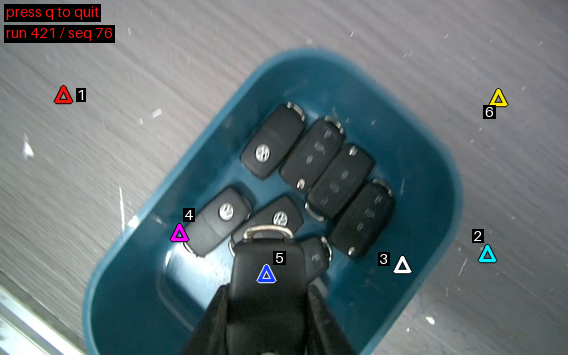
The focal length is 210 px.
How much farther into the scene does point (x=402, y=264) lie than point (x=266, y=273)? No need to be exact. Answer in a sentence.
Depth-wise, point (x=402, y=264) exceeds point (x=266, y=273) by 3 in.
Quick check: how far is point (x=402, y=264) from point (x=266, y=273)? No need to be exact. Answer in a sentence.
From point (x=402, y=264) to point (x=266, y=273) it is 4 in.
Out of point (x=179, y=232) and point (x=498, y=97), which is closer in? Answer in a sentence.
Between point (x=179, y=232) and point (x=498, y=97), the one that comes first in depth is point (x=179, y=232).
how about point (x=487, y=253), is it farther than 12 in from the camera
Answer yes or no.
No
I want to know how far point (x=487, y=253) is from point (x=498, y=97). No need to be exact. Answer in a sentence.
The direct distance between point (x=487, y=253) and point (x=498, y=97) works out to 5 in.
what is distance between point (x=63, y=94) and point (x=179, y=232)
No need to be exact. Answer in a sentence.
The real-world distance between point (x=63, y=94) and point (x=179, y=232) is approximately 7 in.
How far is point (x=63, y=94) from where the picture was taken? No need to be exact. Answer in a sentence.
Looking through the camera, point (x=63, y=94) is about 7 in away.
